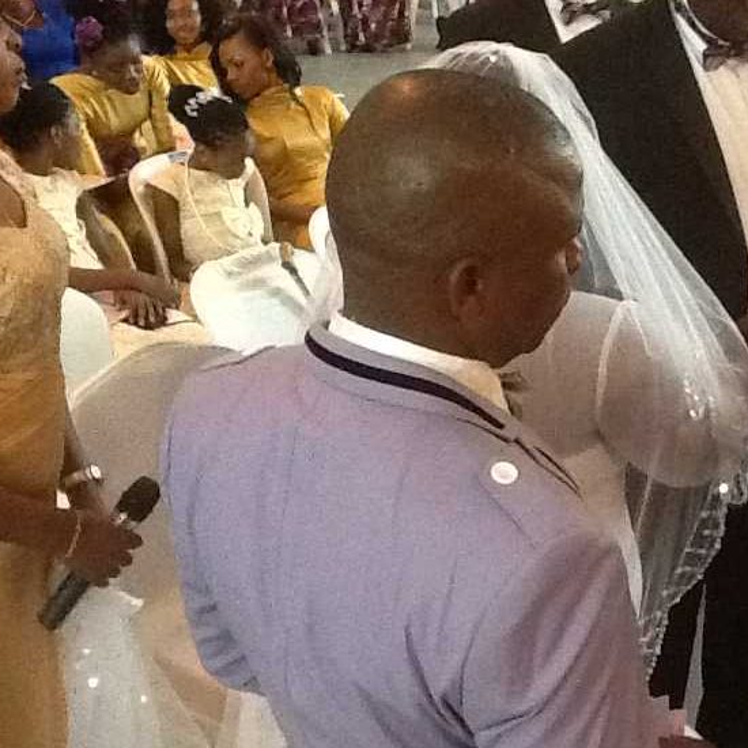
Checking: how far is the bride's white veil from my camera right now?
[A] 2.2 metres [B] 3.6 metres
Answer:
A
